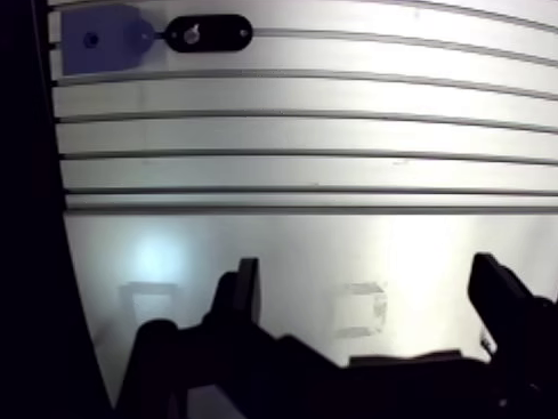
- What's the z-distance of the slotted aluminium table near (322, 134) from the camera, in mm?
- 545 mm.
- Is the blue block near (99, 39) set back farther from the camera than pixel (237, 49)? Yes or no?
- No.
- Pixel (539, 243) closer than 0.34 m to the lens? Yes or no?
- No.
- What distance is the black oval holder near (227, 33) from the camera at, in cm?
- 48.3 cm.
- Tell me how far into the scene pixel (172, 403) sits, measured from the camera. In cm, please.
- 9.4 cm.
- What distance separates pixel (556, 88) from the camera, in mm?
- 528 mm.
